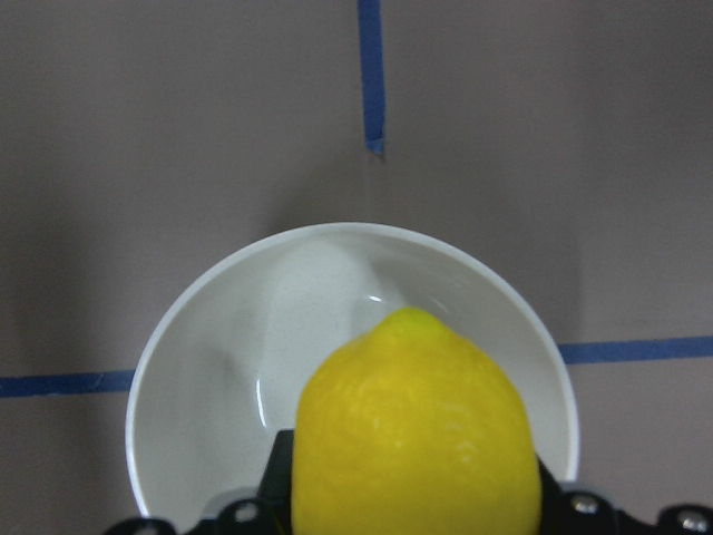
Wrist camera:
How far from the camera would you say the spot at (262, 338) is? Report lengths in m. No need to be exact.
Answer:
Its depth is about 0.23 m.
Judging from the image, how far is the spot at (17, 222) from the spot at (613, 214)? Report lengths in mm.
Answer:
268 mm or so.
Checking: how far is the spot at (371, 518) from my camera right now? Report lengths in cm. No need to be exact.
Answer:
Depth: 12 cm.
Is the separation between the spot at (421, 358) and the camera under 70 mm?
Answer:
No.
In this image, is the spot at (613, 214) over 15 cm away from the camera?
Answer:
Yes.
